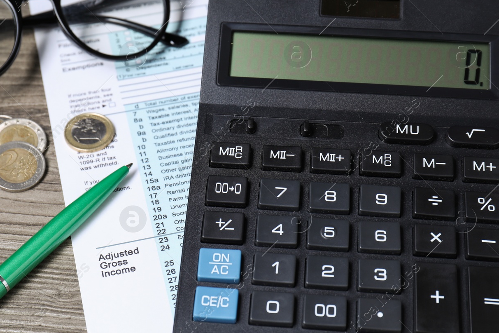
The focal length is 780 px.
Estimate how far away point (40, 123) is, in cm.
37.0
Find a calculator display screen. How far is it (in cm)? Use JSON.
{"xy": [361, 61], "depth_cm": 33.9}
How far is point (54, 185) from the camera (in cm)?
35.3
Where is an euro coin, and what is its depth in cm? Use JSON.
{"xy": [16, 165], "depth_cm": 35.6}
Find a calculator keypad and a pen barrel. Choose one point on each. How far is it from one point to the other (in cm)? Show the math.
Calculator keypad: at (359, 236), depth ≈ 30.8 cm
Pen barrel: at (58, 230), depth ≈ 32.9 cm
Offset across the image ≈ 12.2 cm
Depth offset = 32.9 − 30.8 = 2.1 cm
Total distance = √(offset across the image² + depth offset²) = √(12.2² + 2.1²) = 12.4 cm
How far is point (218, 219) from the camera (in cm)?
31.3
